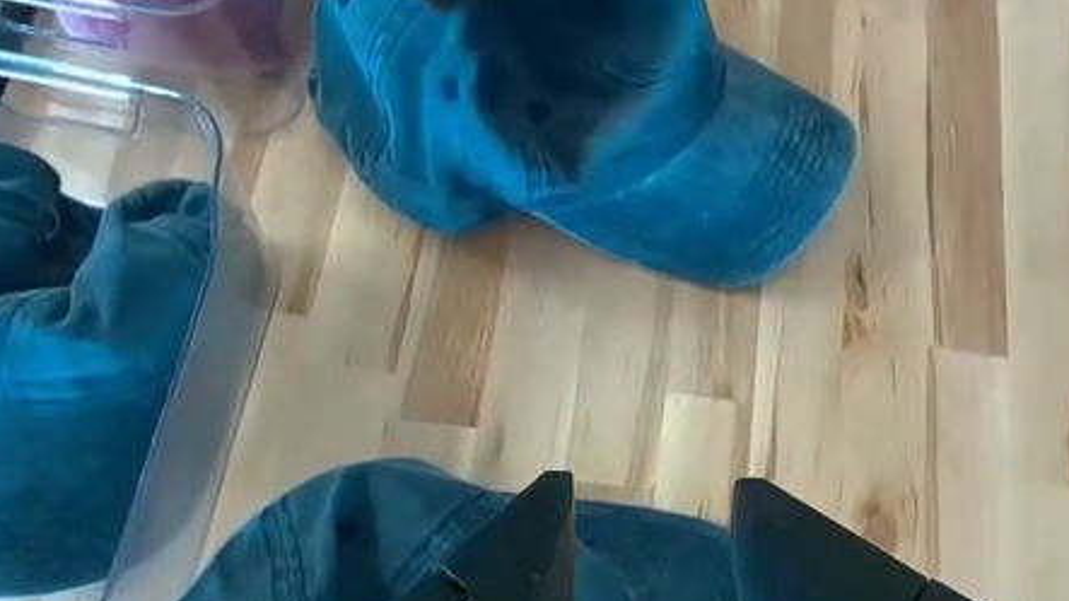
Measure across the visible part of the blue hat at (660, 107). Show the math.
Real span: about 27.0 cm
Endpoints: (315, 40), (855, 145)
Span in pixels = sqrt((855 - 315)^2 + (145 - 40)^2) = 550 px
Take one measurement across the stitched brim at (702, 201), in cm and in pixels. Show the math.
Real span: about 12.6 cm
Endpoints: (631, 262), (821, 102)
Span in pixels = sqrt((821 - 631)^2 + (262 - 102)^2) = 248 px
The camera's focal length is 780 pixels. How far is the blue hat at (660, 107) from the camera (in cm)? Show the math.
Depth = focal length * real span / span in pixels = 780 * 27.0 / 550 = 38.3 cm
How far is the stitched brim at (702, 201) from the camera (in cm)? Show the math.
Depth = focal length * real span / span in pixels = 780 * 12.6 / 248 = 39.6 cm
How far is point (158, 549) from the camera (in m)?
0.355
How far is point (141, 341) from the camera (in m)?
0.299
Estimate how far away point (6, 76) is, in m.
0.411
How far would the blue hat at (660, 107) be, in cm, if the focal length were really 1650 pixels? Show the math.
Depth = focal length * real span / span in pixels = 1650 * 27.0 / 550 = 81.0 cm
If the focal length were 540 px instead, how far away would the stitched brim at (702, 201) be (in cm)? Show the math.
Depth = focal length * real span / span in pixels = 540 * 12.6 / 248 = 27.4 cm
